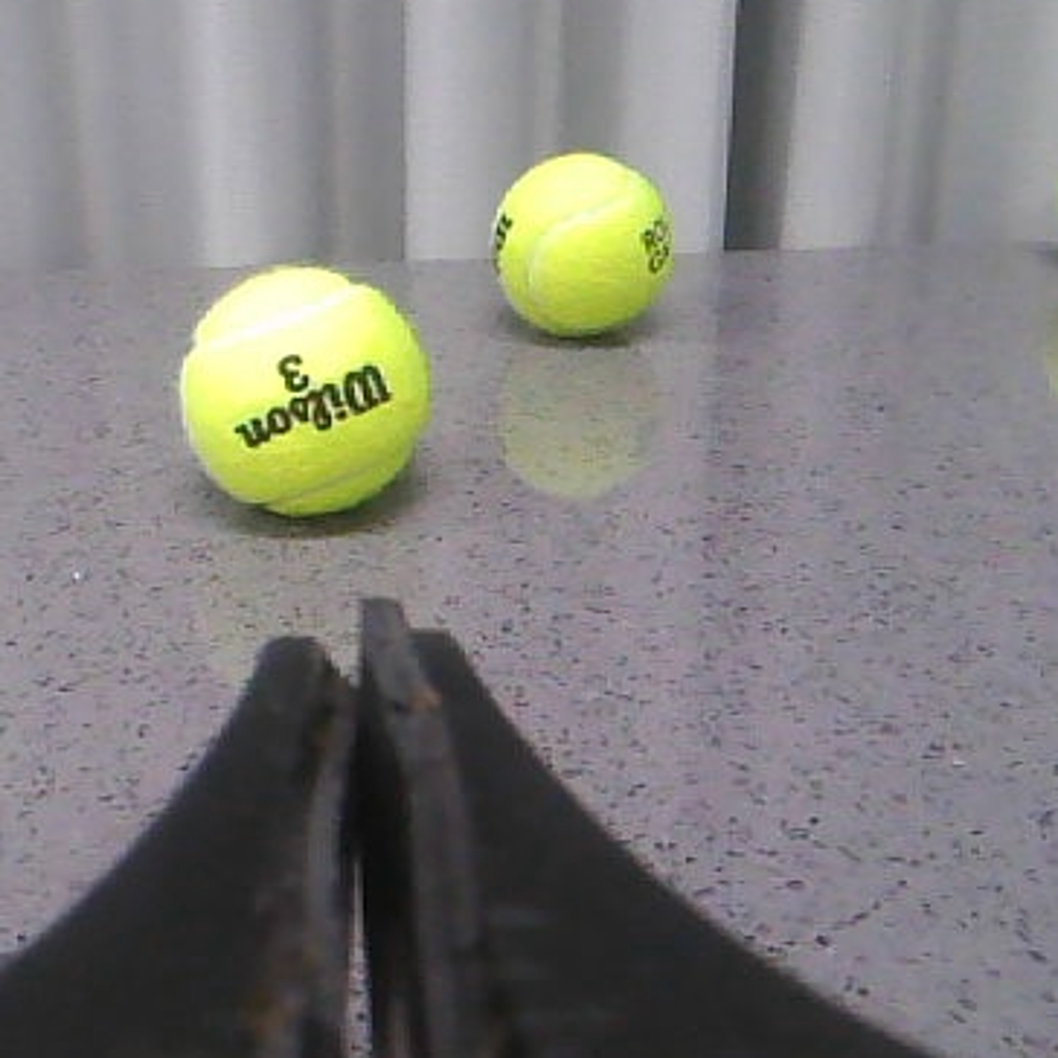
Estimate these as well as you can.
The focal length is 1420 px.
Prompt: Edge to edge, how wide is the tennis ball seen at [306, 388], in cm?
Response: I'd say 6.6 cm.

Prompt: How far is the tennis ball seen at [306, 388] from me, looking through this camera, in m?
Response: I'd say 0.364 m.

